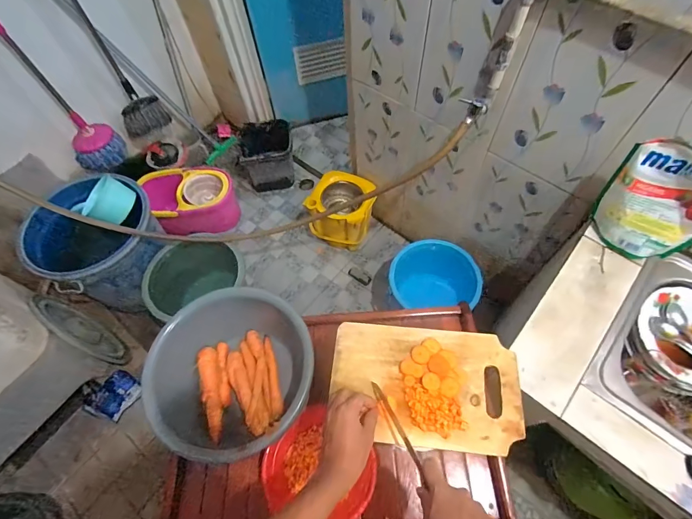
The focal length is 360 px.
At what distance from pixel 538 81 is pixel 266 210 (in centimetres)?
129.6

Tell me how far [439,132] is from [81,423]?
1.566m

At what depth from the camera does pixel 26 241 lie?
1.335m

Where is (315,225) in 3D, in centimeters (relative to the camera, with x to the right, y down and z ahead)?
(-13.2, -14.7, 157.8)

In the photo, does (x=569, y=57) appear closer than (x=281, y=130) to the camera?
Yes

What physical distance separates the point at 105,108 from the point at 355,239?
1362mm

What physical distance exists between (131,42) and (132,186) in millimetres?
951

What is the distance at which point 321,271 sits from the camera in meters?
1.616

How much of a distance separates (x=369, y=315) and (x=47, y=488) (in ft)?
4.291

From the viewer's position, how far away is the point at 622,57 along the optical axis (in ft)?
2.107

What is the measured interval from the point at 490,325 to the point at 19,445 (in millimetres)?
1677

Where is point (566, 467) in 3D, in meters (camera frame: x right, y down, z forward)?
(0.695, 0.655, 1.143)

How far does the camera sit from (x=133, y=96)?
1.532 m

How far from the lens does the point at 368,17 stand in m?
0.957

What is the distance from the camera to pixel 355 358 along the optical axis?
1.994ft

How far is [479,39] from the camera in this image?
0.798 metres

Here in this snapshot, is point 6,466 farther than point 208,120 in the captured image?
No

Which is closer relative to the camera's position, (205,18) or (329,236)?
(329,236)

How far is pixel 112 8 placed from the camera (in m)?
1.654

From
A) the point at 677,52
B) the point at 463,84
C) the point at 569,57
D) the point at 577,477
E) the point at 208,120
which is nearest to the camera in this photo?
the point at 677,52

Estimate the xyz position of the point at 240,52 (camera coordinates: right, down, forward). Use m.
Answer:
(-0.466, -0.910, 1.602)

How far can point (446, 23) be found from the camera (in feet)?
2.699

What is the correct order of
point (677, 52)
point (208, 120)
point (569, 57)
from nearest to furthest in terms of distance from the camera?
point (677, 52), point (569, 57), point (208, 120)
